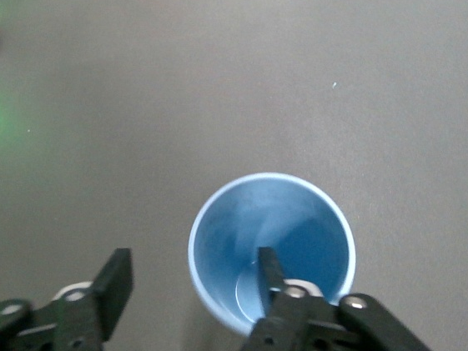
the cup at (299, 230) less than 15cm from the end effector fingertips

yes

